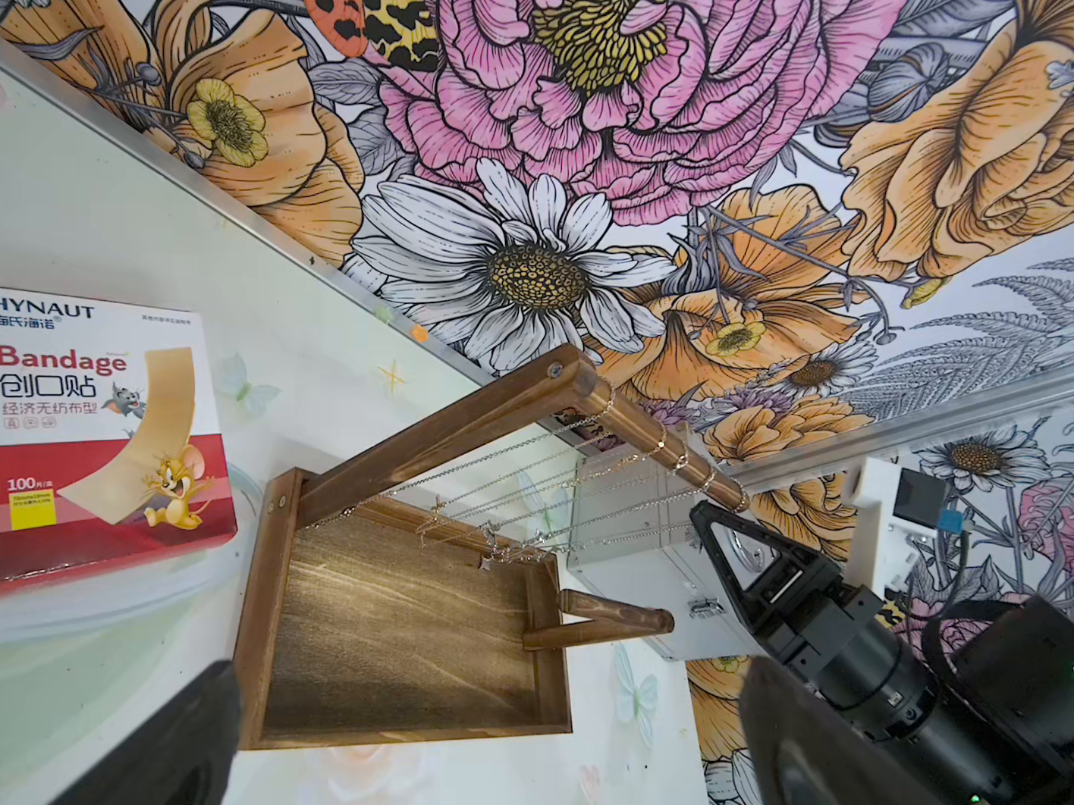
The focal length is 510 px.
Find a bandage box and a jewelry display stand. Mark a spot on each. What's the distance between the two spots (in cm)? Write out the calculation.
Bandage box: at (96, 478), depth ~ 24.8 cm
Jewelry display stand: at (389, 646), depth ~ 38.8 cm
Offset across the image ~ 17.8 cm
Depth offset = 38.8 - 24.8 = 14.0 cm
Straight-line distance = sqrt(offset across the image**2 + depth offset**2) = sqrt(17.8**2 + 14.0**2) = 22.6 cm
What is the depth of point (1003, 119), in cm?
39.2
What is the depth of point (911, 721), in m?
0.294
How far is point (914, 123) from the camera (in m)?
0.394
